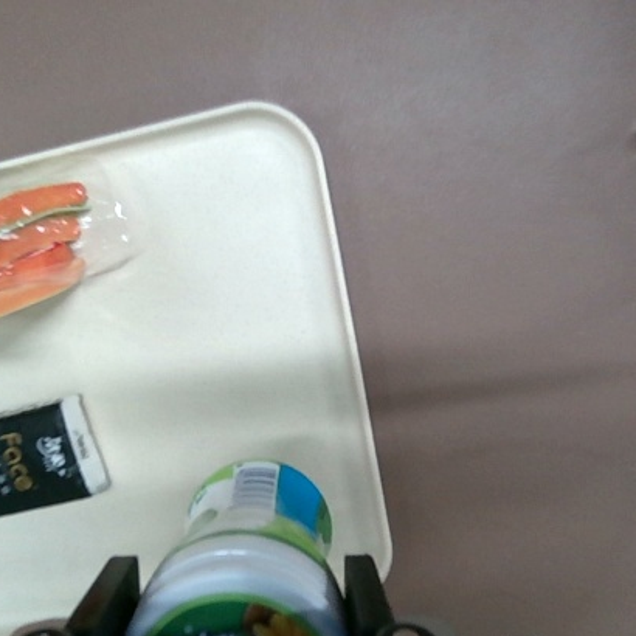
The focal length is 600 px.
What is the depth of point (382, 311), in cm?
30.7
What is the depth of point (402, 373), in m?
0.31
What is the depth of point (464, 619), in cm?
33.8
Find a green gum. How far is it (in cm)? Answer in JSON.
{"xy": [235, 622], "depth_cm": 12.4}
